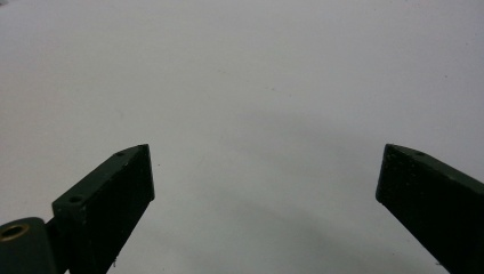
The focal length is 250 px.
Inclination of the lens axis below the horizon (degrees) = 51°
